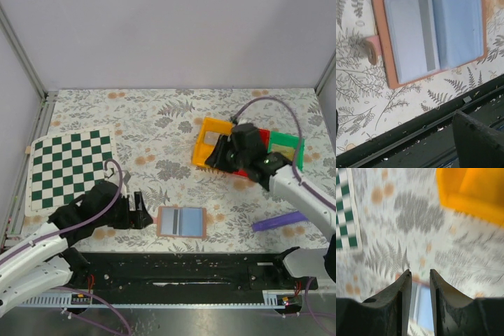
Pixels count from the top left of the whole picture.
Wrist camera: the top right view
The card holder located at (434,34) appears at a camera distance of 10.3 in.
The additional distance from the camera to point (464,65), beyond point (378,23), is 3.4 in.
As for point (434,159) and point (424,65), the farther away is point (434,159).
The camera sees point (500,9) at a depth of 13.0 in.
